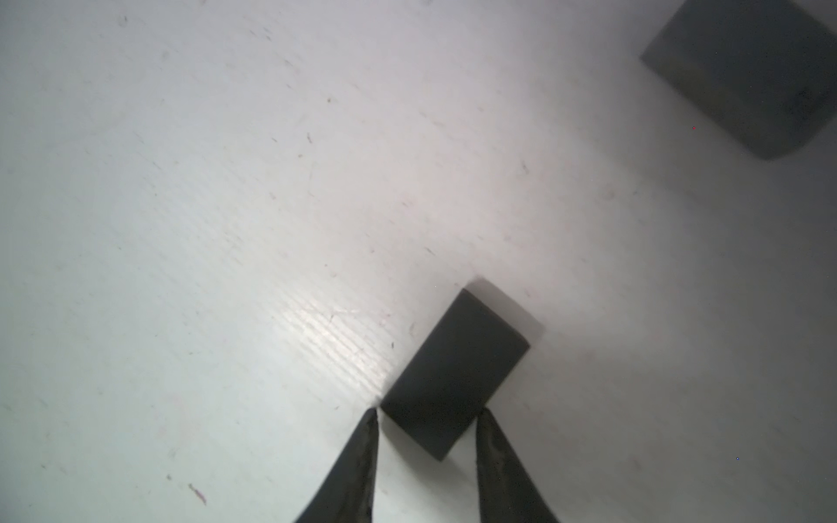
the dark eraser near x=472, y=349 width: 2 cm
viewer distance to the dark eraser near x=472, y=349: 8 cm
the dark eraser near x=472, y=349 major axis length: 4 cm
